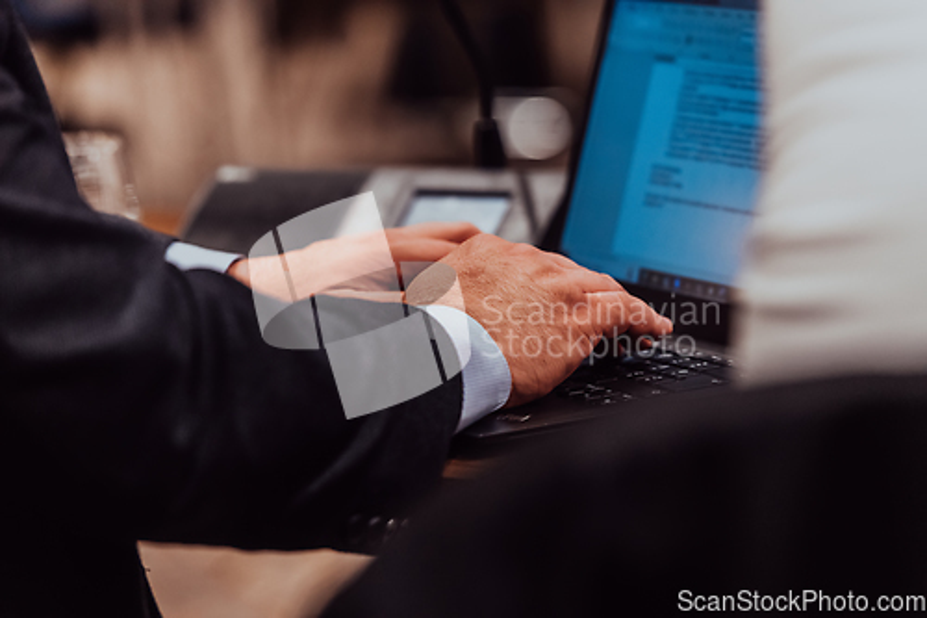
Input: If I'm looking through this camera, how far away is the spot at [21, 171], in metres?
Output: Looks like 0.663 metres.
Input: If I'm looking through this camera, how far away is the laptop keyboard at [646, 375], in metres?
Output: Looks like 0.826 metres.
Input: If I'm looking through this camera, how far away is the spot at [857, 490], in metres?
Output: Looks like 0.406 metres.
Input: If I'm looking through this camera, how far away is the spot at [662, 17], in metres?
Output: Looks like 0.958 metres.
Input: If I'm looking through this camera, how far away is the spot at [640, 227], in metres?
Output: Looks like 0.935 metres.
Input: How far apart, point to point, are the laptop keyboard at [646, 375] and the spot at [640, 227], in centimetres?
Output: Around 15.3 centimetres.
